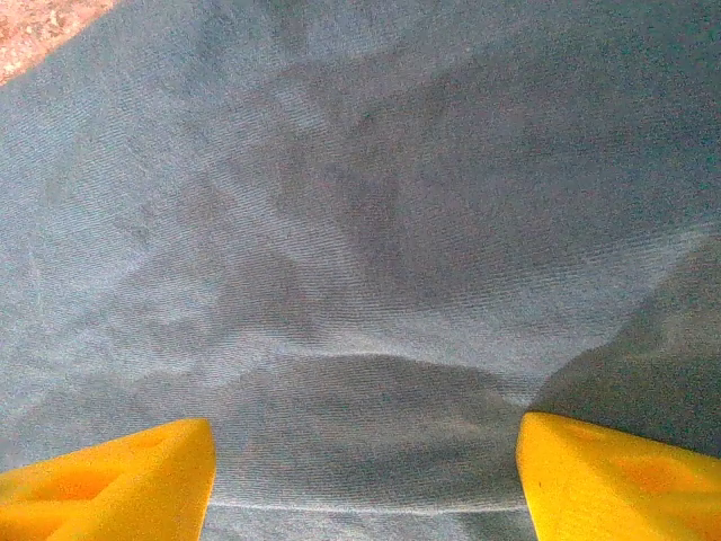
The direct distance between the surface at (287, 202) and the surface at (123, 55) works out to 6.1 centimetres.
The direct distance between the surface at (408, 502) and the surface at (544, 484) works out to 4.2 centimetres.
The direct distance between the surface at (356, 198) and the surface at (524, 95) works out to 3.9 centimetres.
